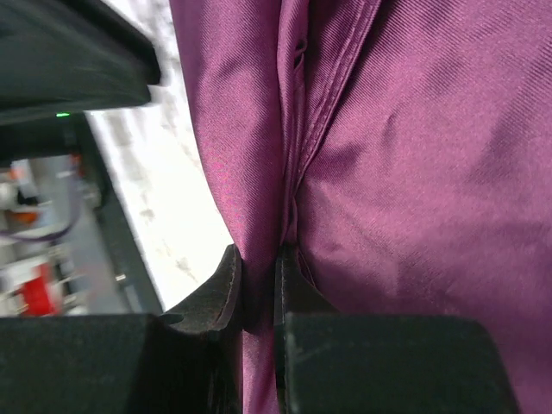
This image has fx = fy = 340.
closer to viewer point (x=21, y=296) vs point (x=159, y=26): Point (x=159, y=26).
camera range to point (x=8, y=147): 13.7 inches.
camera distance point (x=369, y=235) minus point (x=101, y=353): 3.3 inches.
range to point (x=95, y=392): 1.2 inches.
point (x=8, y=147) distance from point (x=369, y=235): 15.6 inches.
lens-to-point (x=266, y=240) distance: 5.0 inches.
